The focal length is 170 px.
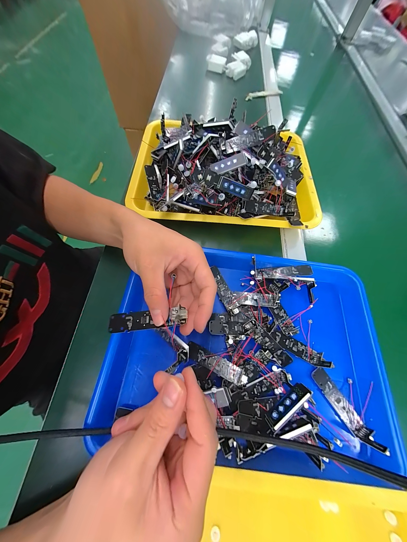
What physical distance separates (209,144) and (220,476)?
1.277 ft

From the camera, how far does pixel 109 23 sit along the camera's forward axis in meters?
0.67

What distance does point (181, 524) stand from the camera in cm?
9.1

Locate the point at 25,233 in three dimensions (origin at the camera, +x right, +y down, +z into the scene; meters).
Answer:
(-0.236, -0.049, 0.232)

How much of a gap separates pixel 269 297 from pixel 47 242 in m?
0.34

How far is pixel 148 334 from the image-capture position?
231 millimetres

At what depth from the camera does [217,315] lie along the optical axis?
0.24 meters

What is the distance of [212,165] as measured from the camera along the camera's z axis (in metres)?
0.26

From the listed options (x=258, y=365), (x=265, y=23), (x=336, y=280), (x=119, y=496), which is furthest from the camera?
(x=265, y=23)

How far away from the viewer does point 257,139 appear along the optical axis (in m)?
0.27

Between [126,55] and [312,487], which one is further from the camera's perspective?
[126,55]

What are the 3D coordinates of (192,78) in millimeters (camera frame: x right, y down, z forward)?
(-41, -748, 676)

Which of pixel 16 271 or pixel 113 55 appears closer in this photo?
pixel 16 271

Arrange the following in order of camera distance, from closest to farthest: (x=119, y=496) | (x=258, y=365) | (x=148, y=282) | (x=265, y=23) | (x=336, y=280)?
1. (x=119, y=496)
2. (x=148, y=282)
3. (x=258, y=365)
4. (x=336, y=280)
5. (x=265, y=23)

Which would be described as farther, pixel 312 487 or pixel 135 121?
pixel 135 121

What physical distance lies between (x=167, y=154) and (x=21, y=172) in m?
0.21

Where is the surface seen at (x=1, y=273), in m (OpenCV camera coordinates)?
(-0.250, 0.003, 0.215)

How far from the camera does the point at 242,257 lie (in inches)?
10.19

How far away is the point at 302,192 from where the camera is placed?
33.0 cm

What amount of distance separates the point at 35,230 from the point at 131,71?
1012mm

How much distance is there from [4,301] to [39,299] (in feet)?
0.17

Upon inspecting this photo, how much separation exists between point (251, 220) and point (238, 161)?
8.5 cm

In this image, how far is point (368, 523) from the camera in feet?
0.57
